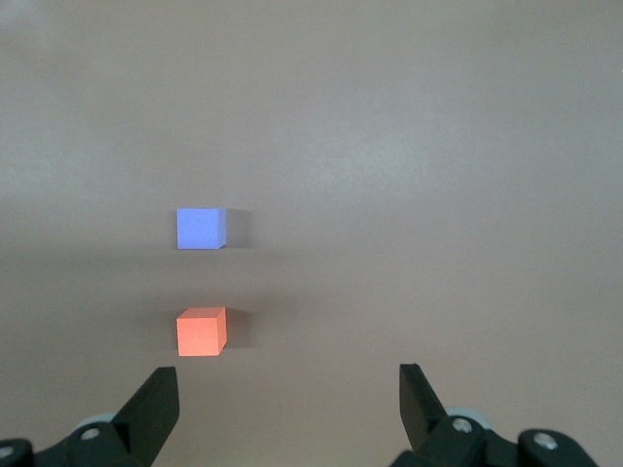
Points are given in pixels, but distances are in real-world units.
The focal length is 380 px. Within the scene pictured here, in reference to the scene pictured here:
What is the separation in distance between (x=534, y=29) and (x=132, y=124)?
65.2cm

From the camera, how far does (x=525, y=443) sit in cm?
9.7

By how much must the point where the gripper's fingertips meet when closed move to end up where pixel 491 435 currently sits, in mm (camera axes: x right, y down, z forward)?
(60, -4, -60)

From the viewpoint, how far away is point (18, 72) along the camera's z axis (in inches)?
22.93

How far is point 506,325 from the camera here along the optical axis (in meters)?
0.642

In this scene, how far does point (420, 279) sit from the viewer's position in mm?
631

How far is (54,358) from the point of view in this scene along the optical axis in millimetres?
635

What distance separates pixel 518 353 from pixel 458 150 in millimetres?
366

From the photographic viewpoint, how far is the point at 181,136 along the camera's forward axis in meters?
0.598

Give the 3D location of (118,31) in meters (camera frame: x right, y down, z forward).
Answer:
(-0.303, -0.316, 0.578)

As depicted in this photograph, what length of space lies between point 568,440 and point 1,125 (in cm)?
78.0

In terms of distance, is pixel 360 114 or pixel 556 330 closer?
pixel 360 114

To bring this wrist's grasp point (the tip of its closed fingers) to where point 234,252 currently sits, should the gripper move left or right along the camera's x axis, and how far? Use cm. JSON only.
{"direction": "left", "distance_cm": 12.0}

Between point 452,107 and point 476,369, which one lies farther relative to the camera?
point 476,369

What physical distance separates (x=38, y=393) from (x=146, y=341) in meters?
0.211

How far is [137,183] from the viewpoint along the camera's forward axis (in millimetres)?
604

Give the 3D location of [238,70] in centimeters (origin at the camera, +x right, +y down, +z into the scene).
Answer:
(-11.8, -25.8, 58.8)

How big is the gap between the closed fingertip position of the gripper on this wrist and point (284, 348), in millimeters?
497

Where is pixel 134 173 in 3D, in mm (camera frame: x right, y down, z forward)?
(-288, -99, 603)

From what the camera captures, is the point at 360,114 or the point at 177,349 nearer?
the point at 360,114

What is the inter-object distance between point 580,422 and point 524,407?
10.7 cm

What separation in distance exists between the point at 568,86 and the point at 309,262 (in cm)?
50.5

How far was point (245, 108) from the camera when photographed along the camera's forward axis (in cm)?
59.5

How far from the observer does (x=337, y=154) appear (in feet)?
1.986

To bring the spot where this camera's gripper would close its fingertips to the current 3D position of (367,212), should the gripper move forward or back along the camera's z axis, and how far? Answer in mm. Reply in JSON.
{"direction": "forward", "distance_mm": 453}
